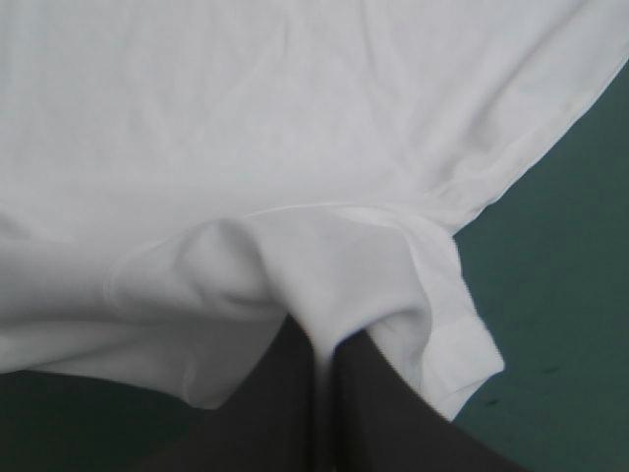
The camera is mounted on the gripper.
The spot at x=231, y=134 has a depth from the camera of 27.1 cm.
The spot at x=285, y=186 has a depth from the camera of 25.9 cm.
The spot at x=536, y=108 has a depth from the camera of 26.4 cm.
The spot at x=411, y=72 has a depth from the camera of 27.5 cm.
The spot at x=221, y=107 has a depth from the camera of 27.4 cm.
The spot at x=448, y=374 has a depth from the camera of 23.7 cm.
